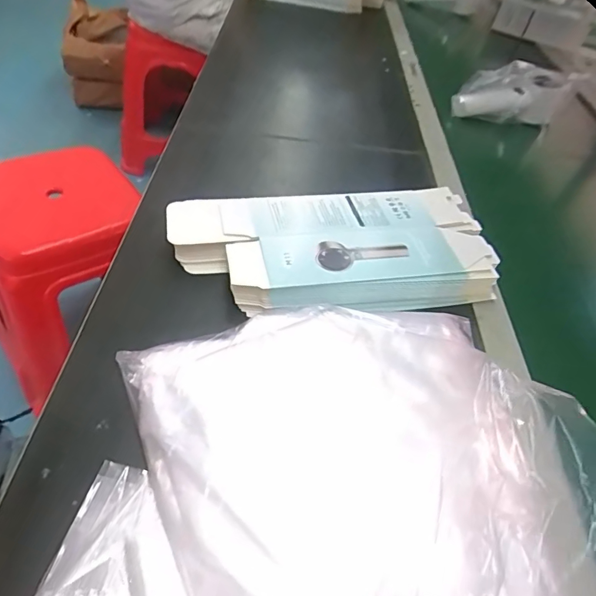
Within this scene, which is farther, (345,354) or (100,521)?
(345,354)

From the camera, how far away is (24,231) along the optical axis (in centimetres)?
74.9

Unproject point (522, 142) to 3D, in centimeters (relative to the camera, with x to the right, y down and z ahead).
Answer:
(34.4, -23.8, 69.2)

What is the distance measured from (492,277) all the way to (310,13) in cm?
70.3

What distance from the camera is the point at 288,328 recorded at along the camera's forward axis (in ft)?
1.00

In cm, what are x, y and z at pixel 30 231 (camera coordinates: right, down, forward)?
(-44.5, -11.1, 75.3)

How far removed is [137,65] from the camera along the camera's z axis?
136.8cm

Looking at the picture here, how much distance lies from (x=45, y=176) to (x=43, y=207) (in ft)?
0.25

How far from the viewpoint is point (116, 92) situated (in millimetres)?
1526

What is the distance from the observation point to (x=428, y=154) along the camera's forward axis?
1.836 ft

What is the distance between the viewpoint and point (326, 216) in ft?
1.32

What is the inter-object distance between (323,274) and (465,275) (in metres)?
0.12

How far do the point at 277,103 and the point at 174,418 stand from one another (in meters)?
0.50

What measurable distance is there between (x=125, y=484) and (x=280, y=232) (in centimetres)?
22.4

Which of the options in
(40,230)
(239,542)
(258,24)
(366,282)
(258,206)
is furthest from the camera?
(258,24)

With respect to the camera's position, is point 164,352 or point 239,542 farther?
point 164,352

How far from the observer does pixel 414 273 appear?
36.4 centimetres

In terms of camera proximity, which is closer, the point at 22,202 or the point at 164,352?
the point at 164,352

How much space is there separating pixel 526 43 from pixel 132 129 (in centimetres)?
115.9

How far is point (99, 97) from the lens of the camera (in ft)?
5.27

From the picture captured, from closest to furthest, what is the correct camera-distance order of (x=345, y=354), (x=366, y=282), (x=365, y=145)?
(x=345, y=354), (x=366, y=282), (x=365, y=145)

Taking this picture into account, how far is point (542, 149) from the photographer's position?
0.76 metres

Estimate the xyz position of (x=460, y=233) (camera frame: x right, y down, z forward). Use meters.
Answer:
(0.148, -0.058, 0.409)
